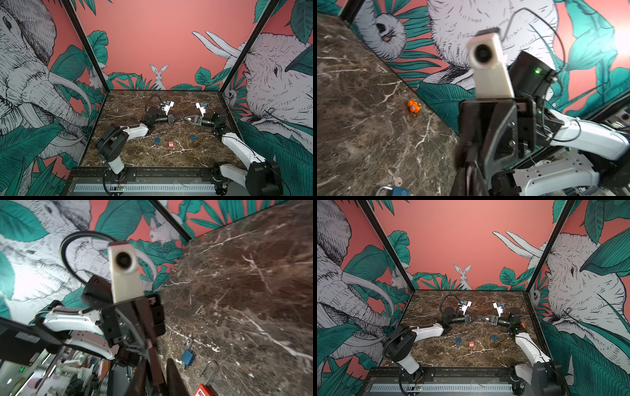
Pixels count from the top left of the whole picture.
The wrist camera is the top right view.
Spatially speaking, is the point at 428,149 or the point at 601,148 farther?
the point at 428,149

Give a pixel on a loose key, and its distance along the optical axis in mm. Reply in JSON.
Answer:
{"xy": [394, 178], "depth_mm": 292}

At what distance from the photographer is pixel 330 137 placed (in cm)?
24.5

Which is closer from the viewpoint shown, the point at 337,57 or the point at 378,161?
the point at 378,161

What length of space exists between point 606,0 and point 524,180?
632 mm

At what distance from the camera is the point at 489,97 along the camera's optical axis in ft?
0.56

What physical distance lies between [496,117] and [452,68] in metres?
0.49

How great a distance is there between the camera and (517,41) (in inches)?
21.65

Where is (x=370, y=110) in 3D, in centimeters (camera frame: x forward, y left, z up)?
(34.5, 27.1, -2.9)

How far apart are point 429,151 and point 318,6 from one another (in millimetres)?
584

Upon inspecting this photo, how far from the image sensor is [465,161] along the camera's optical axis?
3.89 inches

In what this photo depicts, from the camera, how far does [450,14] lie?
20.82 inches

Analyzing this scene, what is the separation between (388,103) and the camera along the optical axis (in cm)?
40.7

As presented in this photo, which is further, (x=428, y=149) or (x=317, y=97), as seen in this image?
(x=428, y=149)

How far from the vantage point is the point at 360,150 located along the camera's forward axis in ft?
0.89

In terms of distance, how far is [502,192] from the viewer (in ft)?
1.18

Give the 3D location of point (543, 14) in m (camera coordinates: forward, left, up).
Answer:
(0.516, -0.258, 0.290)

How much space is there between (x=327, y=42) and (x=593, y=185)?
0.78 meters
